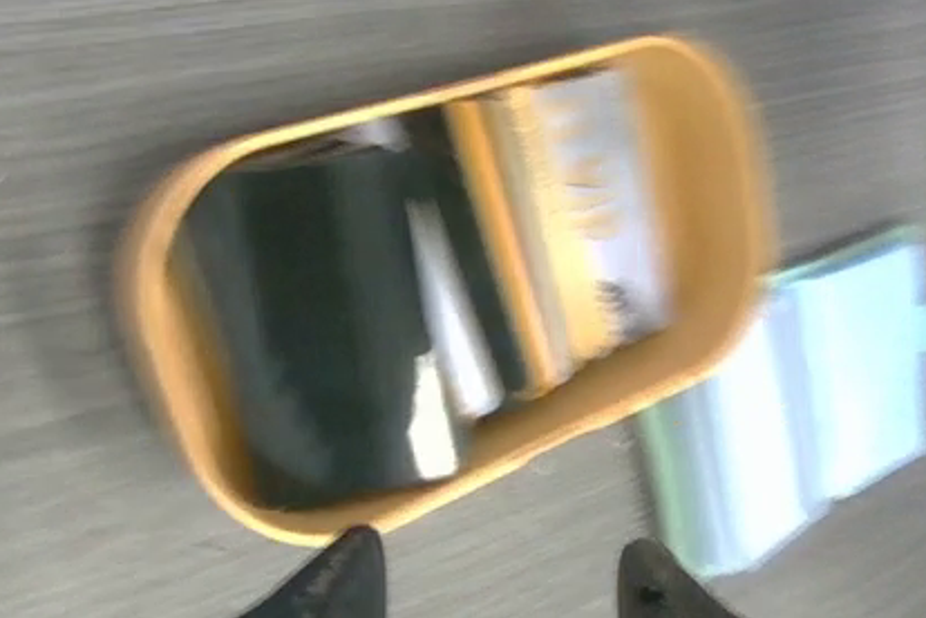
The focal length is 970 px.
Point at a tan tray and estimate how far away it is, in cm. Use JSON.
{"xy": [705, 153], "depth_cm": 30.7}
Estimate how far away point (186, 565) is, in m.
0.267
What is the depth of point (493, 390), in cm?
27.4
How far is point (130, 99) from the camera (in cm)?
23.9
